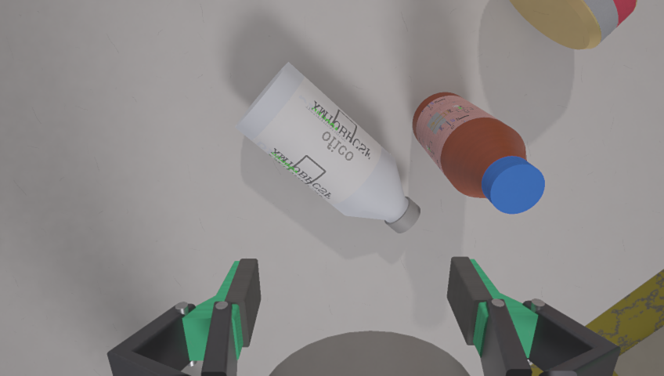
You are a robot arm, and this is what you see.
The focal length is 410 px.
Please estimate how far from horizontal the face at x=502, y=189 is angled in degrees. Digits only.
0
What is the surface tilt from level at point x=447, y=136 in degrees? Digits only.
90
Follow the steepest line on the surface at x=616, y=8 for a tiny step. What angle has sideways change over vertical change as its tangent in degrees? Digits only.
65
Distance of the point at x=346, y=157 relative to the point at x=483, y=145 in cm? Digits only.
9.7
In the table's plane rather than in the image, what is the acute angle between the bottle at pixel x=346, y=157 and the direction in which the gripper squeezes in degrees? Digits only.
43
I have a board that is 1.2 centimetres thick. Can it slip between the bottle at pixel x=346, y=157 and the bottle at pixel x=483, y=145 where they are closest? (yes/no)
yes
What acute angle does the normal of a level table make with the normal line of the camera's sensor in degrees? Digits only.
24
